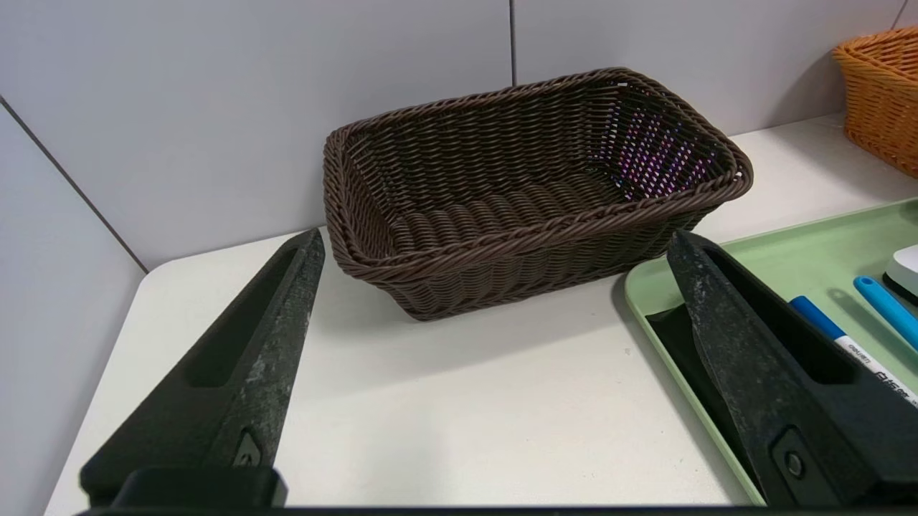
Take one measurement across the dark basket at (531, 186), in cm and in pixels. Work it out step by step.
Real span ≈ 19.1 cm
Opposite edges: (513, 86), (561, 289)
Span in the image = √((561 - 513)² + (289 - 86)²) = 209 px
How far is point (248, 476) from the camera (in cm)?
6.0
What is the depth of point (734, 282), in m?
0.096
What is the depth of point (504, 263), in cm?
32.2
